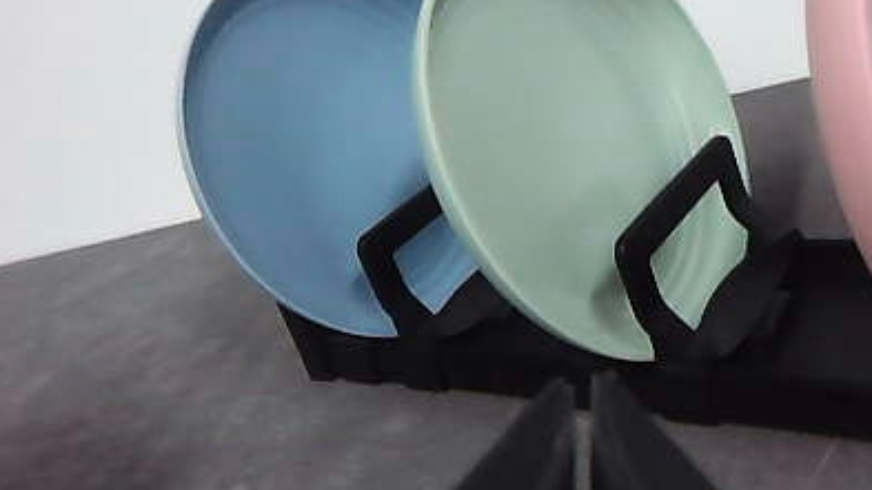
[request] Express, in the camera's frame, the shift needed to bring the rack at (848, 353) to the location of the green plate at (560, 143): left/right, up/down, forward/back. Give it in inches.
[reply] 4.6 in left, then 3.4 in up, then 1.4 in forward
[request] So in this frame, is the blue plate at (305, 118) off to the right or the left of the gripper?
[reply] left
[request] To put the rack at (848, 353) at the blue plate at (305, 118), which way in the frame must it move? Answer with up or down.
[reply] up
